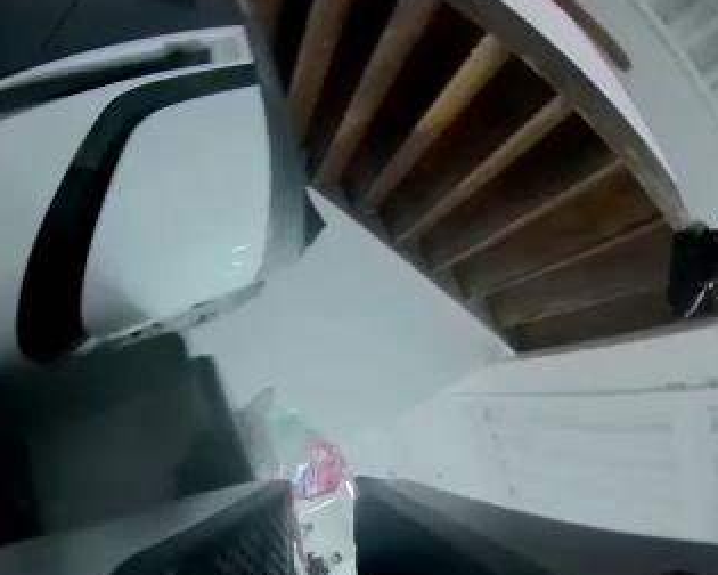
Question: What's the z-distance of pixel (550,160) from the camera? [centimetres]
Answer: Roughly 125.6 centimetres.

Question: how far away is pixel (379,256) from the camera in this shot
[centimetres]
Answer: Roughly 209.8 centimetres.

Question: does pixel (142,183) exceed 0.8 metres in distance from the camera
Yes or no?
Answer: No.

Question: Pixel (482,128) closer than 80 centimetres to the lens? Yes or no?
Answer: No.

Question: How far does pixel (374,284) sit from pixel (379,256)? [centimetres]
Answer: Roughly 17.3 centimetres.

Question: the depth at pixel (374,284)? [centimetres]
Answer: Roughly 205.9 centimetres.

